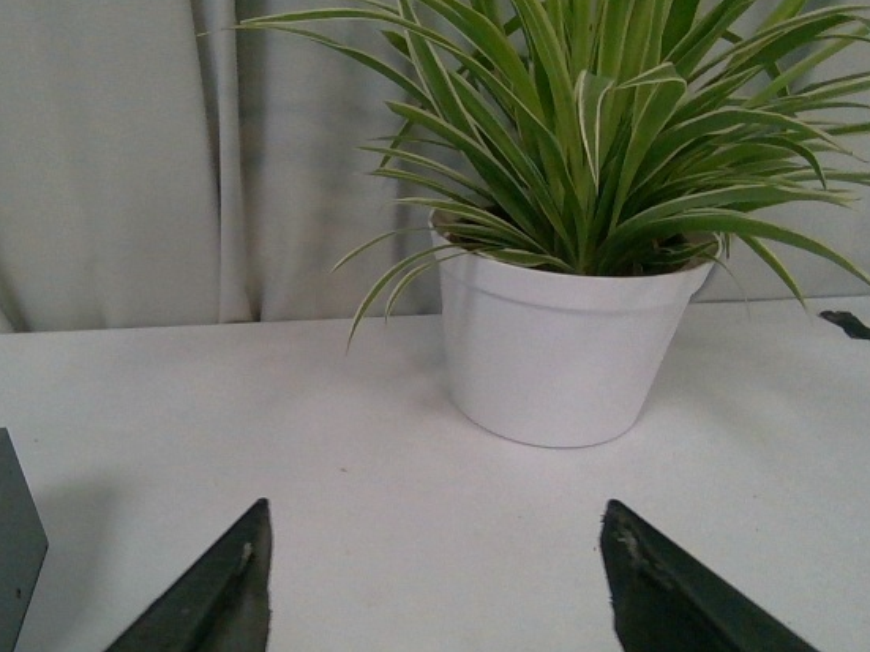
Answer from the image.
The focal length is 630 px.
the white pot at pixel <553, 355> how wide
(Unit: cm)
About 13.9 centimeters, judging by the image.
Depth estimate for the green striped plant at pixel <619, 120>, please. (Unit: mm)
Roughly 323 millimeters from the viewpoint.
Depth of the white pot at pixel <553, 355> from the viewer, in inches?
The depth is 14.8 inches.
